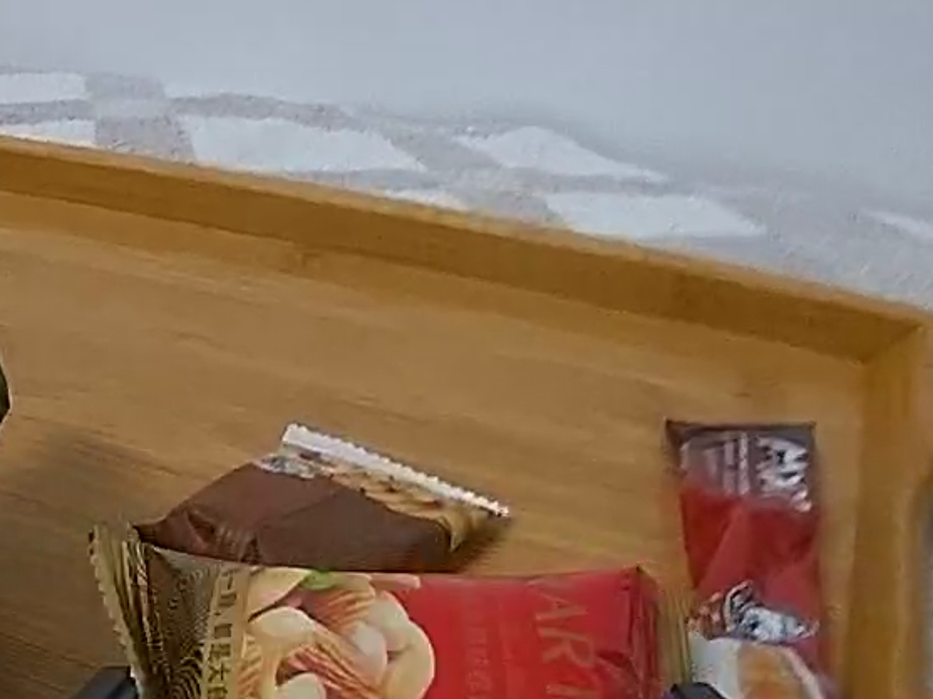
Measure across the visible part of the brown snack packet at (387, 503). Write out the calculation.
Physical size ≈ 6.4 cm
Edges: (205, 487), (507, 515)
Size in pixels = √((507 - 205)² + (515 - 487)²) = 303 px
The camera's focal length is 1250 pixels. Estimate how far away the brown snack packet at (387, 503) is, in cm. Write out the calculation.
Distance = focal length × physical size / size in pixels = 1250 × 6.4 / 303 = 26.4 cm
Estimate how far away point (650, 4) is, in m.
0.573
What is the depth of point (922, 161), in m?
0.564
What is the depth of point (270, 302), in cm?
35.1
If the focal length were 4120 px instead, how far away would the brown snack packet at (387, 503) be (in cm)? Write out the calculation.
Distance = focal length × physical size / size in pixels = 4120 × 6.4 / 303 = 87.0 cm
